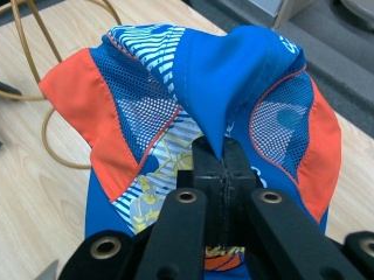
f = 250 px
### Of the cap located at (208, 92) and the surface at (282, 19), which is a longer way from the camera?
The surface at (282, 19).

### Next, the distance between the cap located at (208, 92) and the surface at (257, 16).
1.692 m.

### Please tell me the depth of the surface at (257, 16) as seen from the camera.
1.559 m.

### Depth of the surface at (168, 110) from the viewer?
0.131 m.

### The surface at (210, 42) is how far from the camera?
0.117 m.

